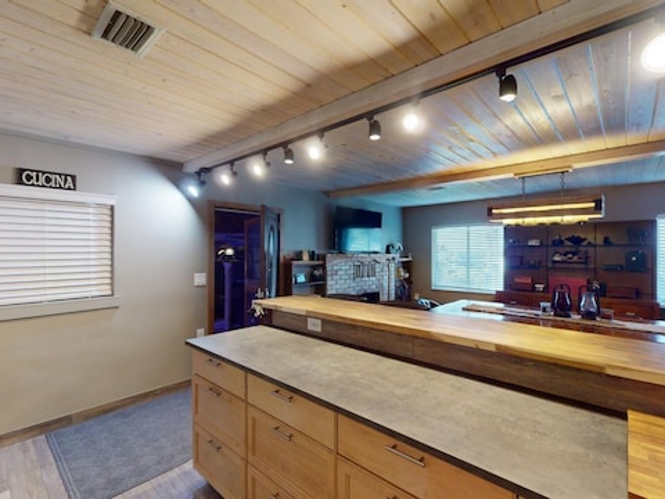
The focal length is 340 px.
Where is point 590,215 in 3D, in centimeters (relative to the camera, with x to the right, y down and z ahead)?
(259, -34, 340)

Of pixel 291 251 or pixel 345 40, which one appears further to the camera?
pixel 291 251

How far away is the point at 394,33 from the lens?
60.1 inches

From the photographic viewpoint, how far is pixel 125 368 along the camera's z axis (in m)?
3.45

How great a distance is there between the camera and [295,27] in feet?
4.90

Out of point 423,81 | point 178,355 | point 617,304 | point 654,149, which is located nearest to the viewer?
point 423,81

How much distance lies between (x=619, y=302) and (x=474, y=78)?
4721mm

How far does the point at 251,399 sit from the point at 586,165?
12.1 feet

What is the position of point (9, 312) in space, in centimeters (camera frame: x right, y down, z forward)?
(-262, 51, 281)

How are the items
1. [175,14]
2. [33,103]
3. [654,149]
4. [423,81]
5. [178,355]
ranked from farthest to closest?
[178,355], [654,149], [33,103], [423,81], [175,14]

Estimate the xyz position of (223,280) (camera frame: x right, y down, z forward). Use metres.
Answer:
(-2.00, 0.58, 6.35)

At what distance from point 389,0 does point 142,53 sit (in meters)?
1.23

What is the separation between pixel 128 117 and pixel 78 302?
179 cm

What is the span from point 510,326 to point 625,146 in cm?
239

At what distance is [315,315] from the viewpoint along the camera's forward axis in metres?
2.37

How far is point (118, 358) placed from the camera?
11.2 ft

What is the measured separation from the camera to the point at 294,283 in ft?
16.0

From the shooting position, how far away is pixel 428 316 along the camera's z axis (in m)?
2.14

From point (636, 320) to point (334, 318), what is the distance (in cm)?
349

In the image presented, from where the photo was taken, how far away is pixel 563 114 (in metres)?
2.37

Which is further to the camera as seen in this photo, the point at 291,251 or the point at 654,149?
the point at 291,251

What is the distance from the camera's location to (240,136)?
2.93 m

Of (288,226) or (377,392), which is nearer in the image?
(377,392)
